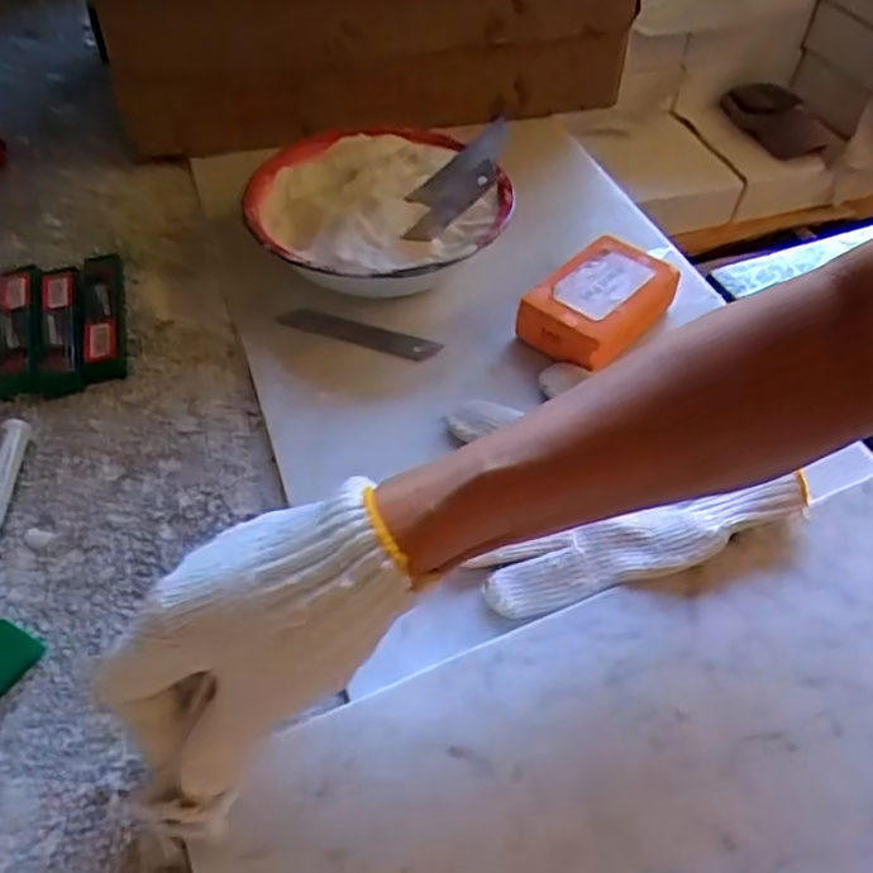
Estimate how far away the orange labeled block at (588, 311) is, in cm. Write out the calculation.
Edge pixels: (539, 352), (659, 258)
Real size: about 9.2 cm
Size in the image = sqrt((659 - 539)^2 + (352 - 258)^2) = 152 px
Focal length: about 770 px
Depth = focal length * real size / size in the image = 770 * 9.2 / 152 = 46.6 cm
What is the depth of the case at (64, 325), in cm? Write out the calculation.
Edge pixels: (55, 270), (62, 396)
Real size: about 7.8 cm
Size in the image = sqrt((62 - 55)^2 + (396 - 270)^2) = 126 px
Depth = focal length * real size / size in the image = 770 * 7.8 / 126 = 47.7 cm
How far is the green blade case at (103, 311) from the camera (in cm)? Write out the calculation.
Edge pixels: (102, 255), (105, 381)
Real size: about 8.0 cm
Size in the image = sqrt((105 - 102)^2 + (381 - 255)^2) = 126 px
Depth = focal length * real size / size in the image = 770 * 8.0 / 126 = 48.9 cm
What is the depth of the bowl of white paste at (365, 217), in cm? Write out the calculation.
Edge pixels: (242, 212), (513, 212)
Real size: about 17.4 cm
Size in the image = 513 - 242 = 271 px
Depth = focal length * real size / size in the image = 770 * 17.4 / 271 = 49.4 cm
